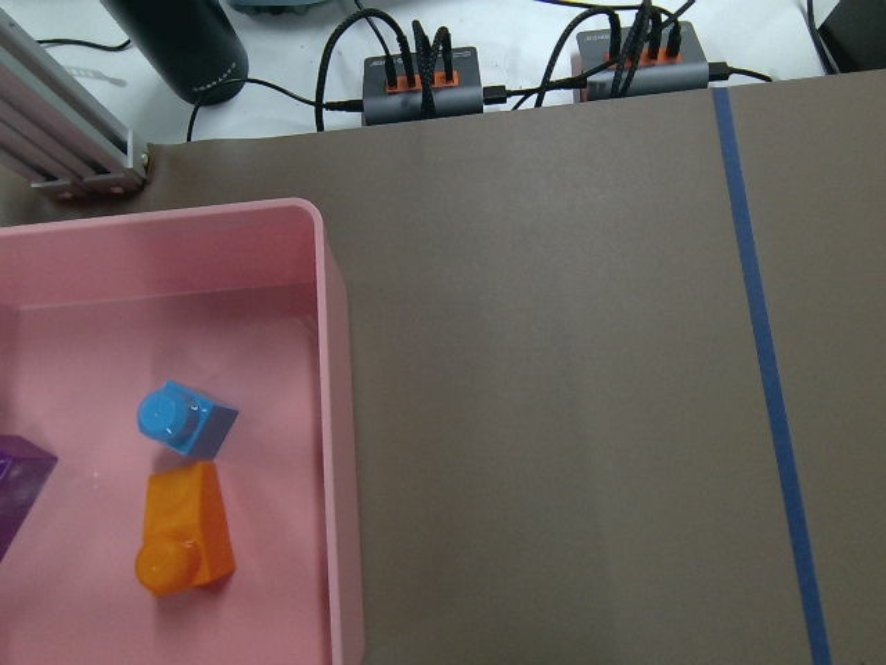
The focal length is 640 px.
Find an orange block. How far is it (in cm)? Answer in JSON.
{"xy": [186, 553], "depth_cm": 31.9}
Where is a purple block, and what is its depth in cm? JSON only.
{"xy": [25, 464], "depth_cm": 35.9}
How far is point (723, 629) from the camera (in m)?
0.35
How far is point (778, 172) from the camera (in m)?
0.40
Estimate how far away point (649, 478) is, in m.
0.36
